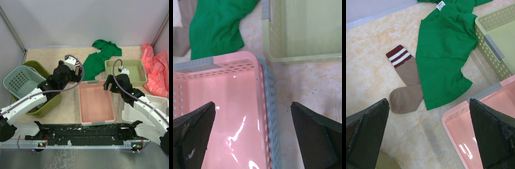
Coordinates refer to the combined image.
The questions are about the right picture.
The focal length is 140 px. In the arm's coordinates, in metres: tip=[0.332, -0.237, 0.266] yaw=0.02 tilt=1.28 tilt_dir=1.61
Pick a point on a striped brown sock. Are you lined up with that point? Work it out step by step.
Striped brown sock: at (406, 88)
Where the gripper would land if lowered vertically: (436, 127)
Offset right in the picture ~ -0.089 m
Offset up in the picture ~ 0.111 m
Picture right, in the arm's axes = (cos(yaw), sin(yaw)) = (cos(0.02), sin(0.02)) = (1.000, 0.020)
Picture up, in the arm's axes = (-sin(yaw), cos(yaw)) = (-0.020, 1.000)
Move = offset right * picture right + offset up * picture up = -0.089 * (1.000, 0.020) + 0.111 * (-0.020, 1.000) = (-0.091, 0.109) m
Target = tip + move = (0.332, -0.237) + (-0.091, 0.109) = (0.241, -0.128) m
Length of the move = sqrt((-0.091)**2 + 0.109**2) = 0.142 m
Lined up (within 0.02 m)? 0.142 >= 0.02, so no
